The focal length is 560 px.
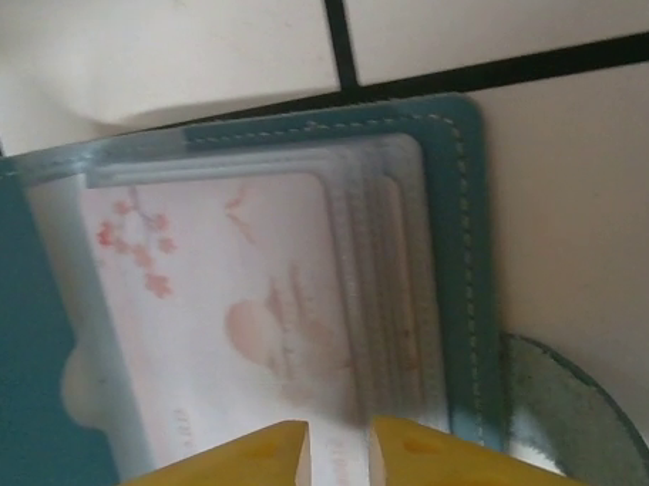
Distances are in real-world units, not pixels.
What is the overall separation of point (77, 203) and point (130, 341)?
0.030 metres

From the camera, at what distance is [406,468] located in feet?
0.233

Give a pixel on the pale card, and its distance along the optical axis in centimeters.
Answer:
[229,309], 10.2 centimeters

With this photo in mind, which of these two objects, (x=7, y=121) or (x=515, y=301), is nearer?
(x=515, y=301)

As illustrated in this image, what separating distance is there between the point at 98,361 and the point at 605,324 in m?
0.101

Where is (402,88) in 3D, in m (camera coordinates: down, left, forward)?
(-0.025, -0.013, 0.091)

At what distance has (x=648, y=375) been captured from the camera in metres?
0.089

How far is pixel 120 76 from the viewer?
11.7 cm

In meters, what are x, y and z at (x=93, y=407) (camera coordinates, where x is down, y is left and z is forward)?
(0.036, 0.050, 0.122)

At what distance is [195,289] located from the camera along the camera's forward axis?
0.104m

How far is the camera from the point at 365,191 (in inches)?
3.48

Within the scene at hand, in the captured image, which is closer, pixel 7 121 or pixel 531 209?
pixel 531 209

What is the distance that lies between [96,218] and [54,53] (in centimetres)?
4.2

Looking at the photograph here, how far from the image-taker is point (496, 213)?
9.1 cm

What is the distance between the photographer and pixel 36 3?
0.394 feet

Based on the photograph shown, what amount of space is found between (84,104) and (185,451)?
3.12 inches

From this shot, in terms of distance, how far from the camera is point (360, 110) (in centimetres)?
9.3

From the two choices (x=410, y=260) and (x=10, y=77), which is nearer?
(x=410, y=260)
